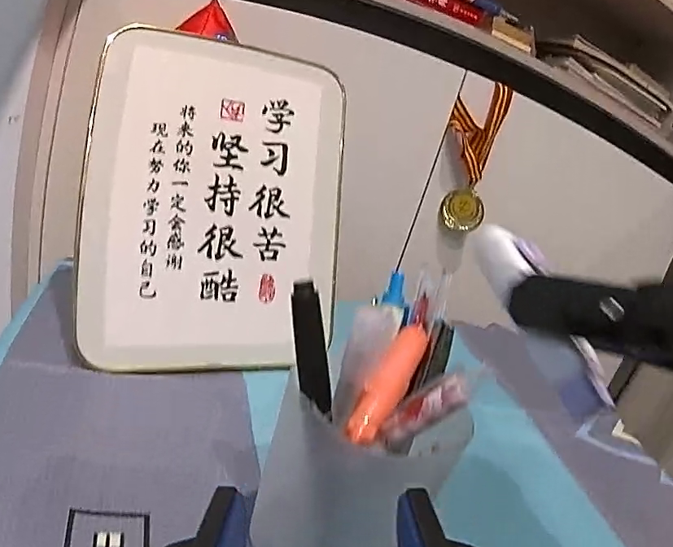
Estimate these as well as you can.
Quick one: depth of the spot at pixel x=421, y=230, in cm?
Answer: 72.4
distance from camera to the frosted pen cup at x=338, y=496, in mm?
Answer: 164
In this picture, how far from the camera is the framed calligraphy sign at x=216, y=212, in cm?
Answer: 33.6
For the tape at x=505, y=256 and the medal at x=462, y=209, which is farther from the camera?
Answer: medal
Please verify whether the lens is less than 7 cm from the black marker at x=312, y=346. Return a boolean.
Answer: false
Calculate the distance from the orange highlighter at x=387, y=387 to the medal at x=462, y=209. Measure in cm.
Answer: 55.9
